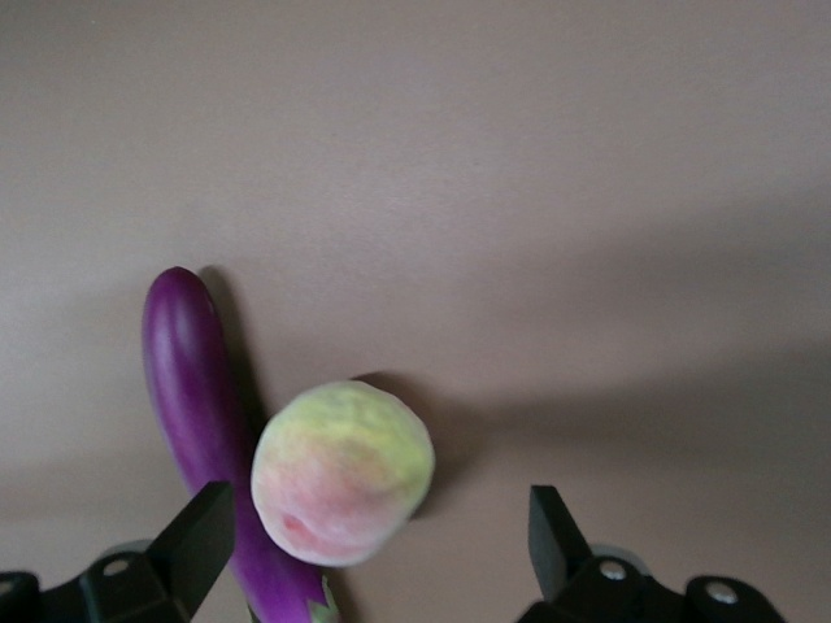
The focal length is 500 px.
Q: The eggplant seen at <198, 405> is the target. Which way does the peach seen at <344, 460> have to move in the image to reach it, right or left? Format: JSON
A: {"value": "left"}
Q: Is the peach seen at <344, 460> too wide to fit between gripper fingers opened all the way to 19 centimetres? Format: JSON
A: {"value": false}
